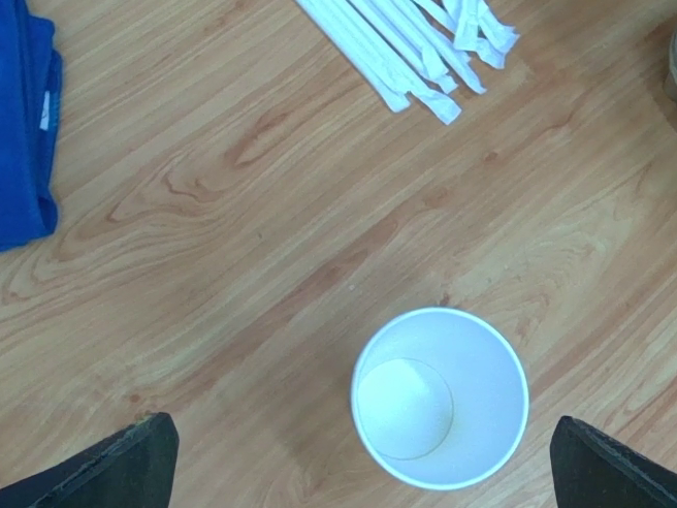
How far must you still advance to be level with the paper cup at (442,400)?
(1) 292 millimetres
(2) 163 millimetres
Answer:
2
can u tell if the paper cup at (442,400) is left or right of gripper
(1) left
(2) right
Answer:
2
